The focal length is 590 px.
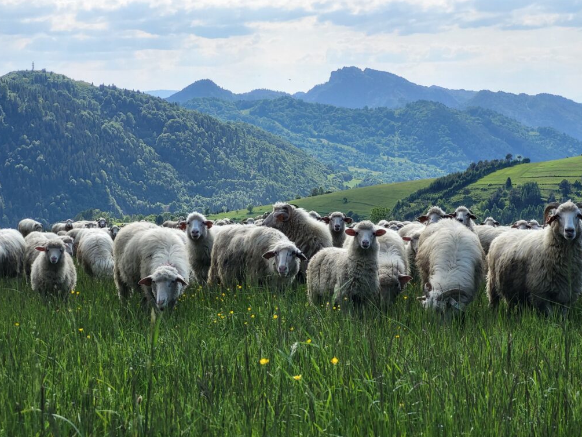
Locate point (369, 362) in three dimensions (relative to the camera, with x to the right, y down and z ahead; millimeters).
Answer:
(517, 945, 3889)

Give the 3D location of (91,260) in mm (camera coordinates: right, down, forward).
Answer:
(-4943, 1040, 14643)

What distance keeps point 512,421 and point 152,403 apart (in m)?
1.84

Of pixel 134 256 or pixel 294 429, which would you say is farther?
pixel 134 256

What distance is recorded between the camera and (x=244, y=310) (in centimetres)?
742

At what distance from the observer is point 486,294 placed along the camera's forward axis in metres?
9.60

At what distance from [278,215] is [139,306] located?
4.61 metres

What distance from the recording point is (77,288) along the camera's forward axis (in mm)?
11629

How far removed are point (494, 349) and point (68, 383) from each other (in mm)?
3161

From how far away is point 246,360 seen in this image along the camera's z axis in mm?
2786

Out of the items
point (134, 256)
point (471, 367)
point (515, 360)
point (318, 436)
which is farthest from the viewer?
point (134, 256)

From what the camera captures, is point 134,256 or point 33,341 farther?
point 134,256

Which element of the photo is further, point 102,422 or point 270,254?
point 270,254

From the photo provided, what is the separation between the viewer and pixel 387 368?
13.1 feet

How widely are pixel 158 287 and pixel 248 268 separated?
2.71 meters

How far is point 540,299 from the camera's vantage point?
7999 mm

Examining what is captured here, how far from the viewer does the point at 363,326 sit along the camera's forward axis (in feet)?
15.0

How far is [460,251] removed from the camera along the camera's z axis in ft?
28.7

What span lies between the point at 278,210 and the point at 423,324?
251 inches

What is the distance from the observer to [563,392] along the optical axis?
3.08 metres

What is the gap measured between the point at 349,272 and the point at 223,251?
3799 millimetres

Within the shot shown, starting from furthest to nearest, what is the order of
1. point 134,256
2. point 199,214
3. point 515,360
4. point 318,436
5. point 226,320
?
1. point 199,214
2. point 134,256
3. point 226,320
4. point 515,360
5. point 318,436

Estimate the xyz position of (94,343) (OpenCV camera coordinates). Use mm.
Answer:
(-1753, 1116, 5269)
